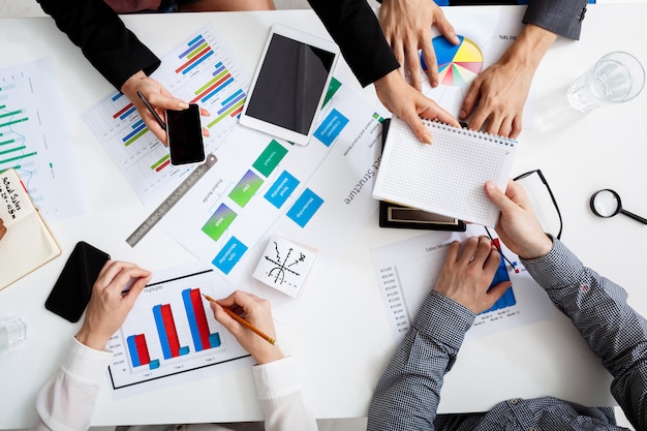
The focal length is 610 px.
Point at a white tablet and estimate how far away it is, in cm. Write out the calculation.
Position in the image: (289, 84)
Edge pixels: (272, 134), (307, 33)
Size in pixels = √((307 - 272)² + (134 - 33)²) = 107 px
Physical size ≈ 19.9 cm
Distance from the camera = focal length × physical size / size in pixels = 610 × 19.9 / 107 = 113.4 cm
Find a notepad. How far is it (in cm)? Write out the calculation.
Position in the image: (444, 171)
Edge pixels: (380, 164), (509, 177)
Size in pixels = √((509 - 380)² + (177 - 164)²) = 130 px
Physical size ≈ 21.7 cm
Distance from the camera = focal length × physical size / size in pixels = 610 × 21.7 / 130 = 101.8 cm
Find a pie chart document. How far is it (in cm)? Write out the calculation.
Position in the image: (470, 56)
Edge pixels: (438, 103), (500, 13)
Size in pixels = √((500 - 438)² + (103 - 13)²) = 109 px
Physical size ≈ 20.3 cm
Distance from the camera = focal length × physical size / size in pixels = 610 × 20.3 / 109 = 113.6 cm
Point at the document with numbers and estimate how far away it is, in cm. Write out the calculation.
Position in the image: (423, 272)
Edge pixels: (373, 266), (551, 305)
Size in pixels = √((551 - 373)² + (305 - 266)²) = 182 px
Physical size ≈ 32.8 cm
Distance from the camera = focal length × physical size / size in pixels = 610 × 32.8 / 182 = 109.9 cm
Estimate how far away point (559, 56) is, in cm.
113.0
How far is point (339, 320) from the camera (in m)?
1.100
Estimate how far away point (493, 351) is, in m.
1.084
